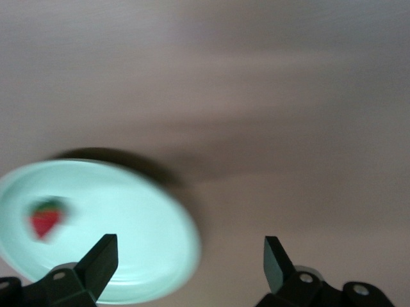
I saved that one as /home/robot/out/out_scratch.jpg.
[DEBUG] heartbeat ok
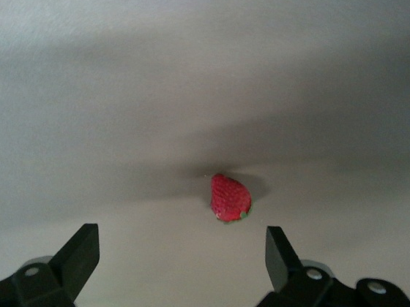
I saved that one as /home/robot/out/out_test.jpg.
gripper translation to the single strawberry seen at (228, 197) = right: 0.03 metres, up: 0.01 metres, forward: 0.04 metres
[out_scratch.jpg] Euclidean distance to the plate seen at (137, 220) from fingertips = 0.11 metres
